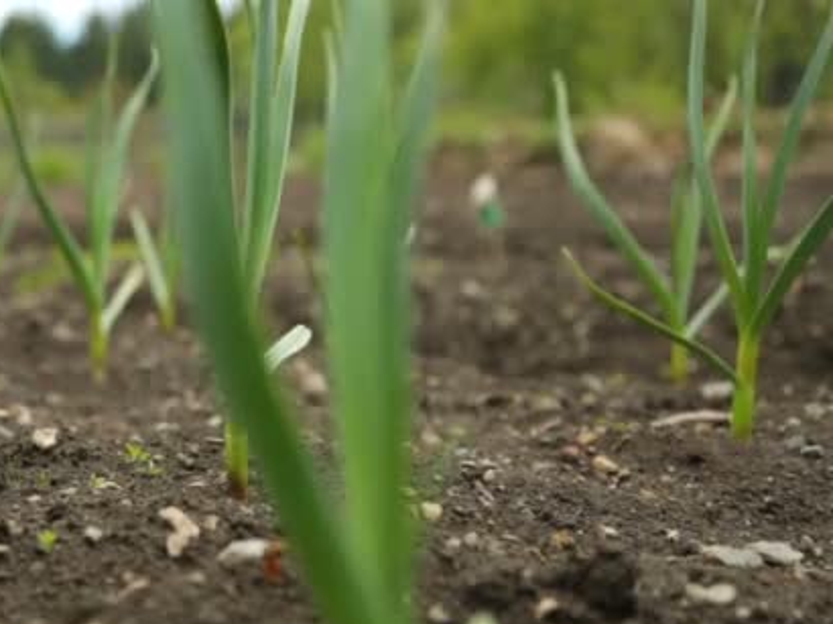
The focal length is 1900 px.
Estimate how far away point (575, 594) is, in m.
0.562
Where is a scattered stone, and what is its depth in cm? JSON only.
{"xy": [691, 419], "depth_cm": 78.8}
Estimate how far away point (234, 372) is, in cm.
45.2
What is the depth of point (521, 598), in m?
0.559
